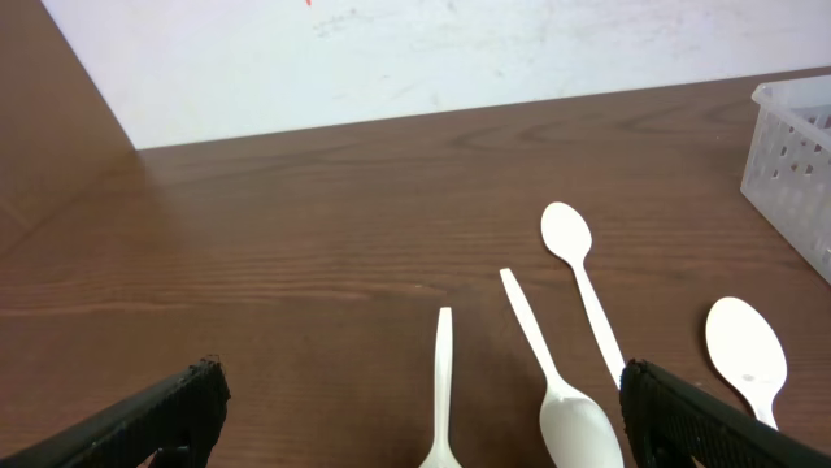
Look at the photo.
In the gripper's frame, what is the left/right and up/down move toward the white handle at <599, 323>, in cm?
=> It's 12.2cm right and 10.6cm down.
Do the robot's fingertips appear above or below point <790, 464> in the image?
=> In the image, the robot's fingertips are above point <790, 464>.
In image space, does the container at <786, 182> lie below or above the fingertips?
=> The container at <786, 182> appears above the fingertips in the image.
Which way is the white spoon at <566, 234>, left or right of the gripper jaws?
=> Right!
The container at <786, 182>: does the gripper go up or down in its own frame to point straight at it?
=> In the gripper frame, pointing straight at the container at <786, 182> requires the gripper to move down.
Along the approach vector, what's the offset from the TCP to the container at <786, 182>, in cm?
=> Approximately 21.8cm.
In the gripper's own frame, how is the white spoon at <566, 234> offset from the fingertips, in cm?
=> It's 12.2cm right, 8.1cm down and 24.3cm forward in the gripper's frame.
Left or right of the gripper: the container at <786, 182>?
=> Looks like right.
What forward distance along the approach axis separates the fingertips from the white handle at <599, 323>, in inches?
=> 6.2in forward.
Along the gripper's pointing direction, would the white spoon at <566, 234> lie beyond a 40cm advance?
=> nope
